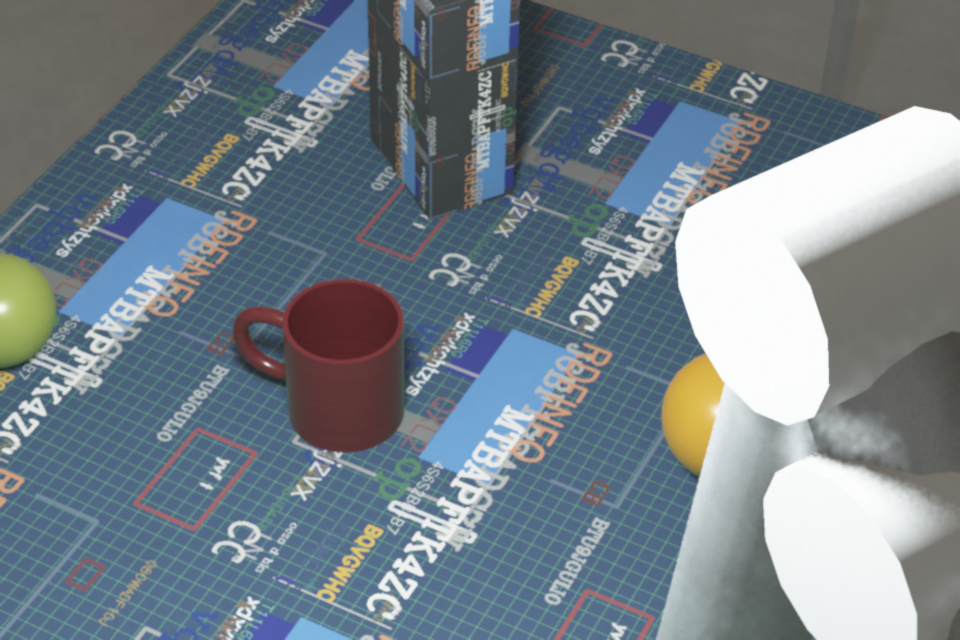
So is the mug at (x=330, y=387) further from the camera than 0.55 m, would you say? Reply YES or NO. YES
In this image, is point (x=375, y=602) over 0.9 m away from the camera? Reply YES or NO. YES
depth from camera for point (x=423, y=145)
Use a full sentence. Point (x=423, y=145) appears at a camera distance of 1.43 m.
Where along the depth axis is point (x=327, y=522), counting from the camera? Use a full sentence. The range from the camera to point (x=327, y=522) is 1.28 m.
